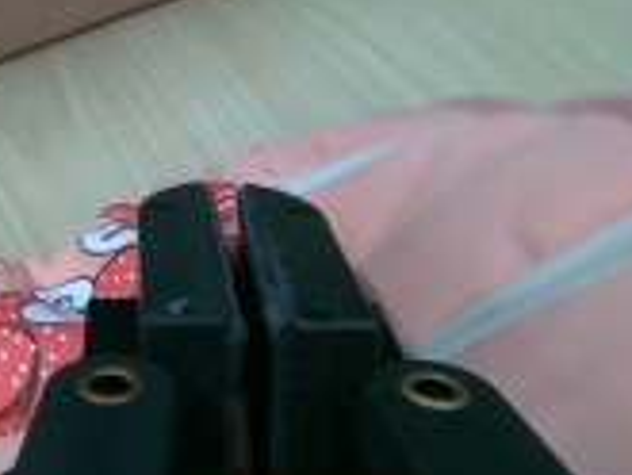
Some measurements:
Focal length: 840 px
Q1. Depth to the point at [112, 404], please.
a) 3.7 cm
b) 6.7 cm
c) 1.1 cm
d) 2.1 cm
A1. b

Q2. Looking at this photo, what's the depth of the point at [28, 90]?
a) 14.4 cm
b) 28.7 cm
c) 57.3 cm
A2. b

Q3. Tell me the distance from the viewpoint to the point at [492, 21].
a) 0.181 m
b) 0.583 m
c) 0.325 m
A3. c

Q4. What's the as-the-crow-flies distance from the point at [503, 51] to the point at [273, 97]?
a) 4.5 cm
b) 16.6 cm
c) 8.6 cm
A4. c

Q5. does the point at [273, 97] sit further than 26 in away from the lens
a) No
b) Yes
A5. a

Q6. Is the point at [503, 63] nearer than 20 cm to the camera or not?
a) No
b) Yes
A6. a

